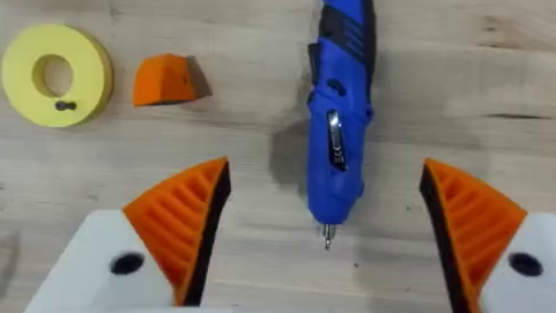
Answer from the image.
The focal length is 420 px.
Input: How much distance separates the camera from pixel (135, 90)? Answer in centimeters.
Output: 31.0 centimeters.
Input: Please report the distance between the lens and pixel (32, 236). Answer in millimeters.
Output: The camera is 422 millimeters from pixel (32, 236).
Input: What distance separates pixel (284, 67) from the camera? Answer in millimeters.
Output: The camera is 376 millimeters from pixel (284, 67).
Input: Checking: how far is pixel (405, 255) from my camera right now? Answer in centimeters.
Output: Roughly 39.1 centimeters.
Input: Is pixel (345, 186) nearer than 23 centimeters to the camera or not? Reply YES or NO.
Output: NO
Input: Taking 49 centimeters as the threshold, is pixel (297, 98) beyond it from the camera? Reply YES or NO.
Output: NO
